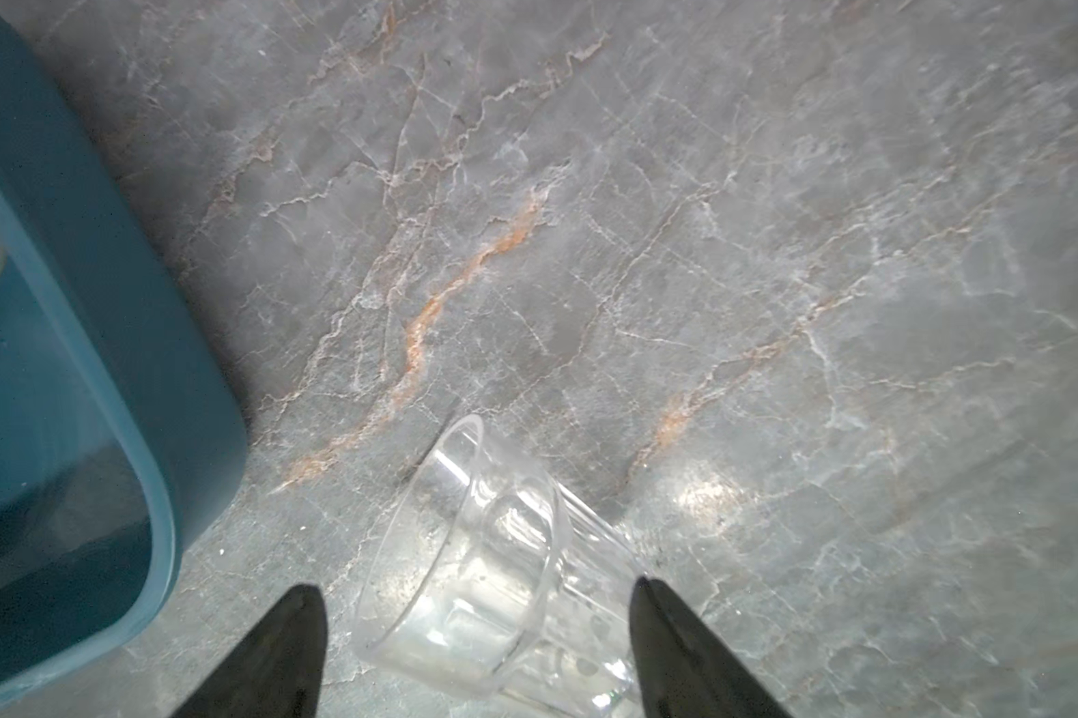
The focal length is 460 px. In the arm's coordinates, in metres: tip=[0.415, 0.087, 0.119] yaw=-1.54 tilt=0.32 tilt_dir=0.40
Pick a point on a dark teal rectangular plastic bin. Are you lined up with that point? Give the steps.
Dark teal rectangular plastic bin: pixel (70, 400)
Where the gripper would land: (500, 421)
Error right in the image ~ -0.204 m
Error up in the image ~ 0.003 m
Image right, in the arm's axes = (cos(yaw), sin(yaw)) = (cos(-1.54), sin(-1.54)) = (0.031, -1.000)
Image up, in the arm's axes = (-sin(yaw), cos(yaw)) = (1.000, 0.031)
Move = error right * image right + error up * image up = -0.204 * (0.031, -1.000) + 0.003 * (1.000, 0.031) = (-0.003, 0.204) m
Target = tip + move = (0.415, 0.087) + (-0.003, 0.204) = (0.412, 0.291) m
Length of the move = sqrt((-0.003)**2 + 0.204**2) = 0.204 m
Lined up (within 0.02 m)? 0.204 >= 0.02, so no
